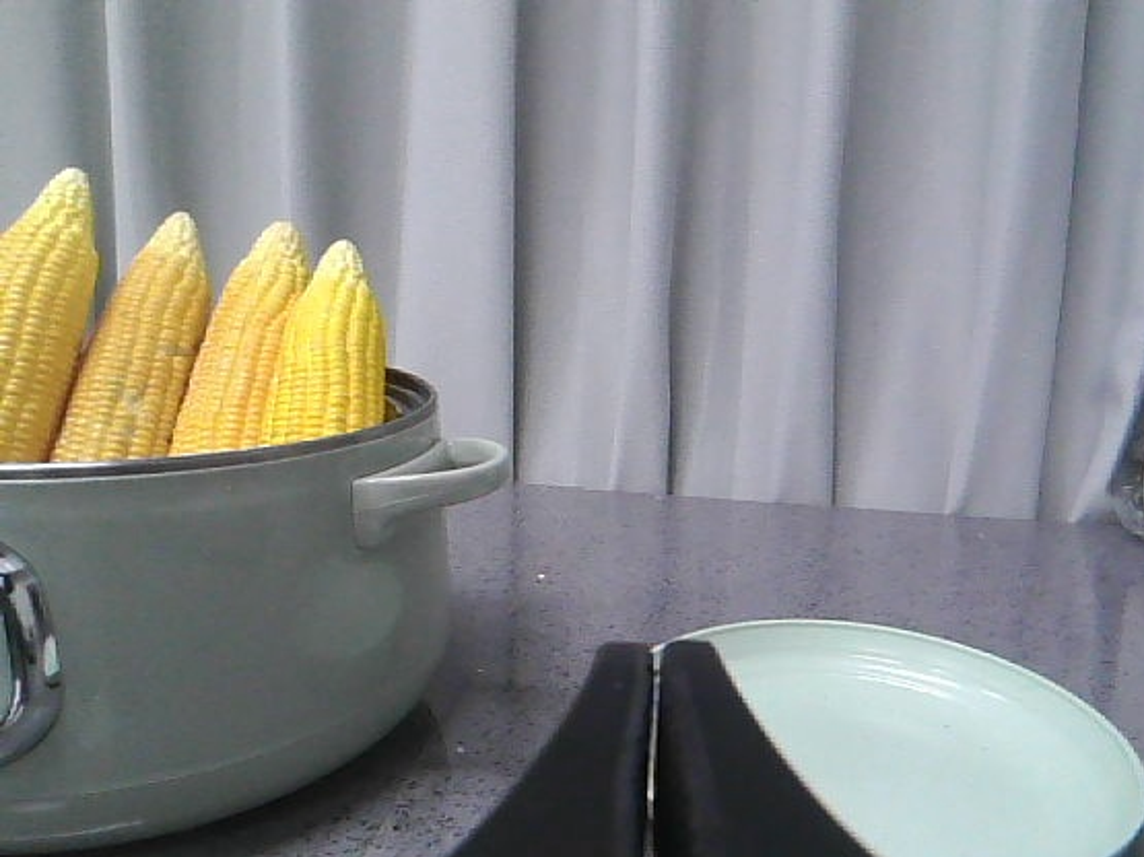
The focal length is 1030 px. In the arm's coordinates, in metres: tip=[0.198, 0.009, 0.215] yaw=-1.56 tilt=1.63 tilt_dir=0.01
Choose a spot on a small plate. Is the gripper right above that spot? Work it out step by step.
Small plate: pixel (978, 777)
Where the gripper would land: below the image
Gap right in the image ≈ 0.132 m
Gap up in the image ≈ 0.235 m
Image right, in the arm's axes = (cos(yaw), sin(yaw)) = (cos(-1.56), sin(-1.56)) = (0.011, -1.000)
Image up, in the arm's axes = (-sin(yaw), cos(yaw)) = (1.000, 0.011)
Move = gap right × image right + gap up × image up = 0.132 × (0.011, -1.000) + 0.235 × (1.000, 0.011) = (0.236, -0.129) m
New position = tip + move = (0.198, 0.009) + (0.236, -0.129) = (0.434, -0.120) m
Distance to move = √(0.236² + (-0.129)²) = 0.269 m
Lined up (within 0.02 m)? 0.269 ≥ 0.02, so no
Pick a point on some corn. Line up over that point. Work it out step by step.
Corn: pixel (130, 382)
Where the gripper would land: below the image
Gap right in the image ≈ -0.215 m
Gap up in the image ≈ 0.326 m
Image right, in the arm's axes = (cos(yaw), sin(yaw)) = (cos(-1.56), sin(-1.56)) = (0.011, -1.000)
Image up, in the arm's axes = (-sin(yaw), cos(yaw)) = (1.000, 0.011)
Move = gap right × image right + gap up × image up = -0.215 × (0.011, -1.000) + 0.326 × (1.000, 0.011) = (0.324, 0.219) m
New position = tip + move = (0.198, 0.009) + (0.324, 0.219) = (0.522, 0.228) m
Distance to move = √(0.324² + 0.219²) = 0.391 m
Lined up to begin with (within 0.02 m)? 0.391 ≥ 0.02, so no
